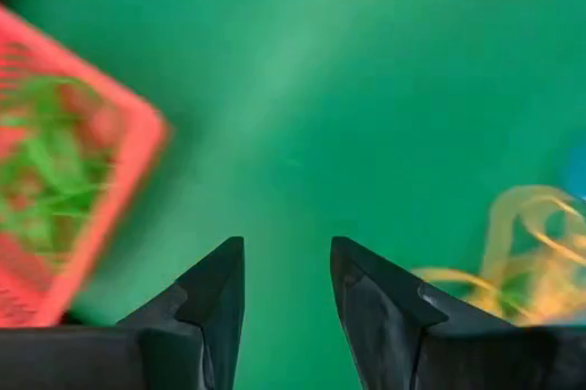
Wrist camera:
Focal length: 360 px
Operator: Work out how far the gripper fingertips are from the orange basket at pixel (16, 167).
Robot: 19.4cm.
